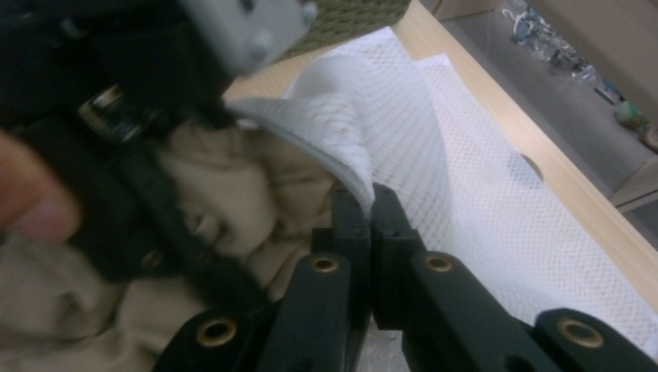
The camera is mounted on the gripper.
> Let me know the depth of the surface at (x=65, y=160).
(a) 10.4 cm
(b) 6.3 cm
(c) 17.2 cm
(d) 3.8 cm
a
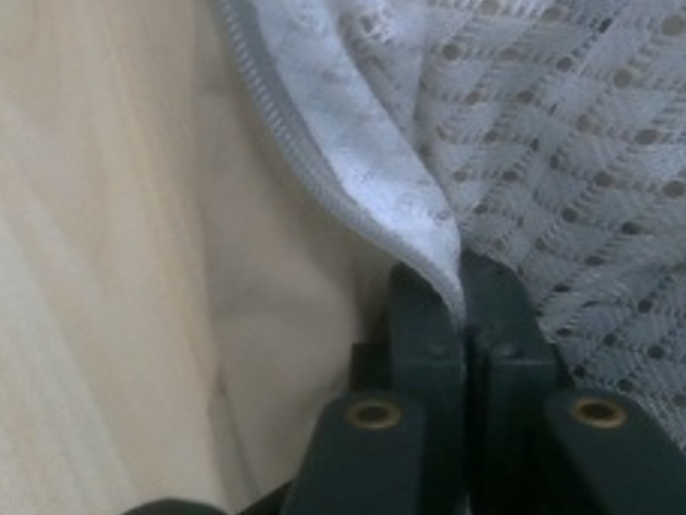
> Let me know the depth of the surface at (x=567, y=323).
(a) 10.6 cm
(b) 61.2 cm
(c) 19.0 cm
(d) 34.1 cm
a
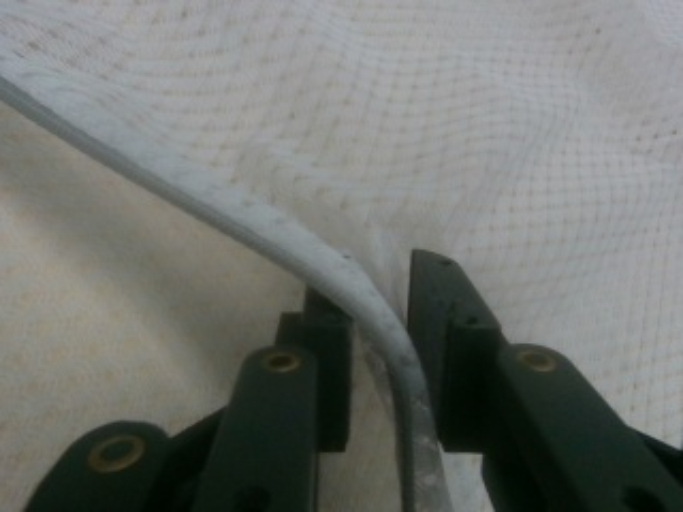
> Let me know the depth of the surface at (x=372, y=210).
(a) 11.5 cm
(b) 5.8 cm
a
